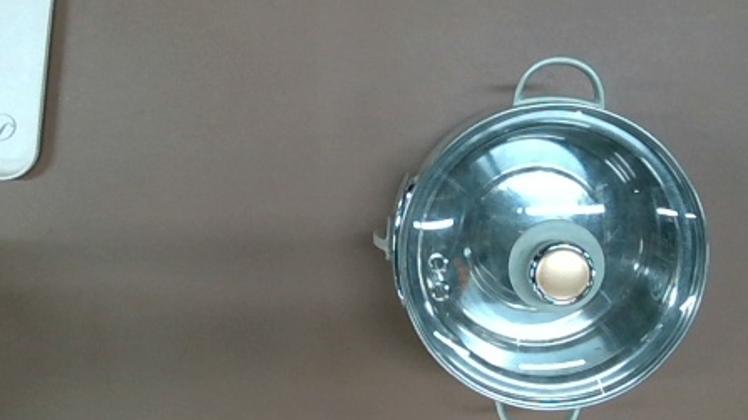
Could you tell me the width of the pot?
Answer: Roughly 242 millimeters.
